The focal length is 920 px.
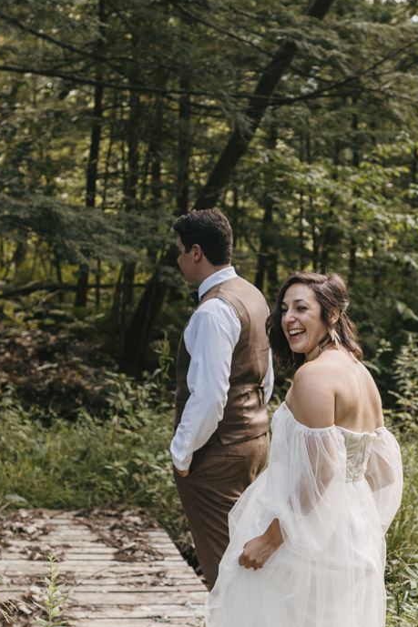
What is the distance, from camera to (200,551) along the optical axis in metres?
4.53

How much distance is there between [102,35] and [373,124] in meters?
3.64

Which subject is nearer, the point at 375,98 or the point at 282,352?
the point at 282,352

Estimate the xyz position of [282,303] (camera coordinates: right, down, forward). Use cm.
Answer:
(29, -4, 353)

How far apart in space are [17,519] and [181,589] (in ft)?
5.31

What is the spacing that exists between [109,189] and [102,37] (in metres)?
4.41

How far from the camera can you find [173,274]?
1001 centimetres

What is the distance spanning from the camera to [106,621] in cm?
525

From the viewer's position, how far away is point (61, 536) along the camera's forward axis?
667 centimetres

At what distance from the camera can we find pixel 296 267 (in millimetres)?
13103

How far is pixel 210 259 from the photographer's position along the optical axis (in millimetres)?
4502

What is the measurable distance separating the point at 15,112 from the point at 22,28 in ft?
12.7

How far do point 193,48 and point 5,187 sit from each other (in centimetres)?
209

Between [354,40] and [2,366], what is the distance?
558 cm

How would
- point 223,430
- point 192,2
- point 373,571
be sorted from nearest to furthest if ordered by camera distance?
point 373,571, point 223,430, point 192,2

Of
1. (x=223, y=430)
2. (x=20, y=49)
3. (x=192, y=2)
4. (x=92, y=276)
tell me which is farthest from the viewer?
(x=92, y=276)

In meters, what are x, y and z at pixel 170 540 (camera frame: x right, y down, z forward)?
(-0.28, 1.70, 6.85)

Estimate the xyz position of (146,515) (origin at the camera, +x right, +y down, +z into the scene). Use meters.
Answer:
(-0.50, 1.61, 7.34)

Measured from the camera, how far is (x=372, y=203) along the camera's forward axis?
449 inches

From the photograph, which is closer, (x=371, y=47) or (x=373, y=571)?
(x=373, y=571)

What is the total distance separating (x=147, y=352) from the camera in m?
12.0

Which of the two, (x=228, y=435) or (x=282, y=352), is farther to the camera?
(x=228, y=435)

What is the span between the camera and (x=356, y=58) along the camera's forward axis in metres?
9.16
